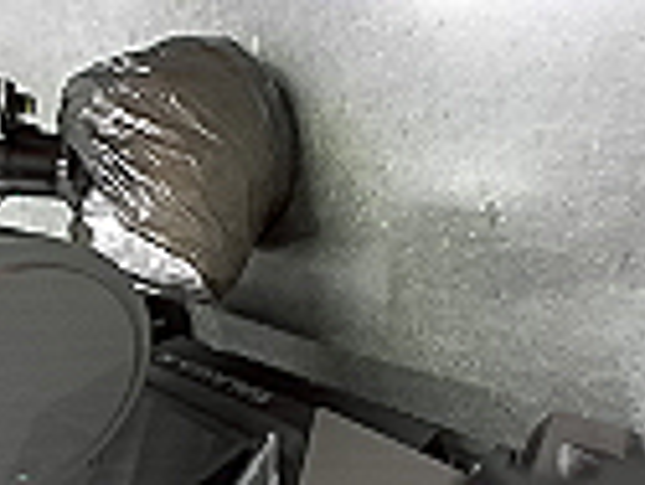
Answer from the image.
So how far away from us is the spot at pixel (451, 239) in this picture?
Somewhere near 44.1 centimeters.
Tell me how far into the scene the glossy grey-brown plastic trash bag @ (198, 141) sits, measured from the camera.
About 43.4 centimeters.
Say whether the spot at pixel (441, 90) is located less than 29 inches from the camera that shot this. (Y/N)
Y.
